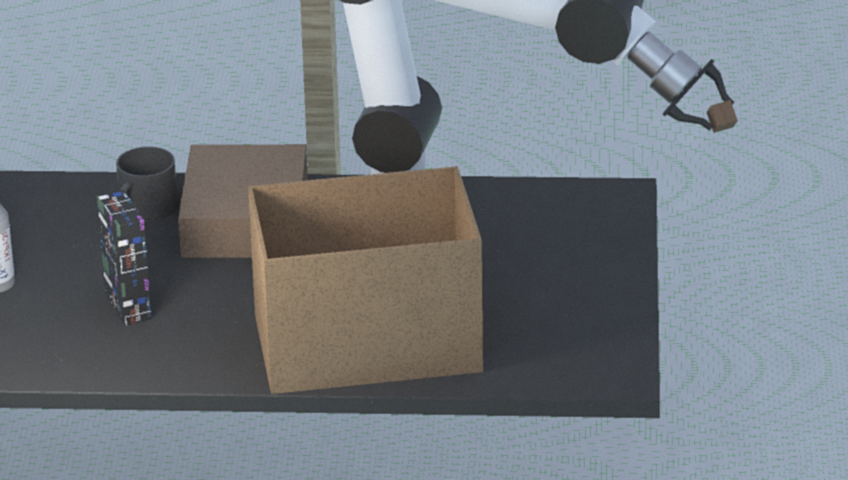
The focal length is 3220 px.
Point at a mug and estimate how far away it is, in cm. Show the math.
Position in the image: (149, 181)
Edge pixels: (118, 186), (175, 181)
Size in pixels = √((175 - 118)² + (186 - 181)²) = 57 px
Actual size ≈ 9.0 cm
Depth = focal length · actual size / size in pixels = 3220 · 9.0 / 57 = 508.4 cm
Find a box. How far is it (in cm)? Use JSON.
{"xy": [226, 195], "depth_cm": 482.2}
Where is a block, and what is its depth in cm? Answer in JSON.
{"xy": [722, 116], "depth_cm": 461.3}
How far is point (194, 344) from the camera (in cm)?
461.1
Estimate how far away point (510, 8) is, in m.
4.619
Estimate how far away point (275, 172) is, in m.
4.876
